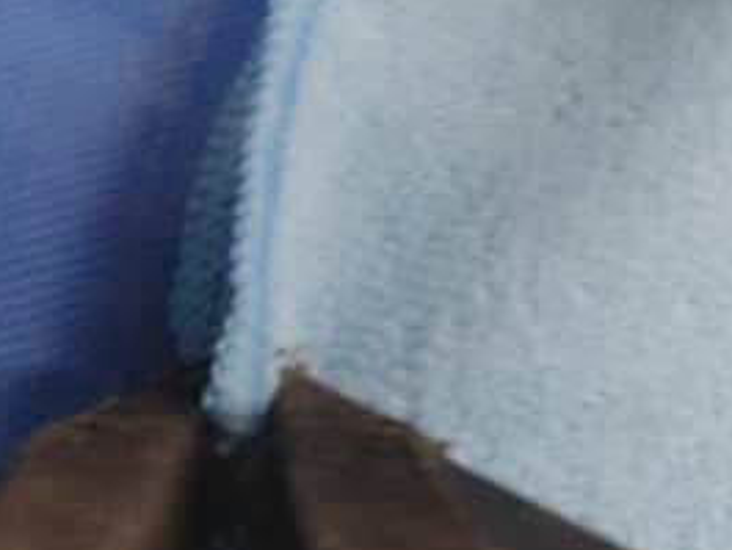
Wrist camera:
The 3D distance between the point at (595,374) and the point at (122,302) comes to 4.1 centimeters.
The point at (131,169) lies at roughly 15.6 centimeters from the camera.
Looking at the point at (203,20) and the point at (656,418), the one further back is the point at (203,20).
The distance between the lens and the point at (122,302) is 15.1 centimeters.
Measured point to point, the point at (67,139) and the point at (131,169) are 0.6 centimeters apart.
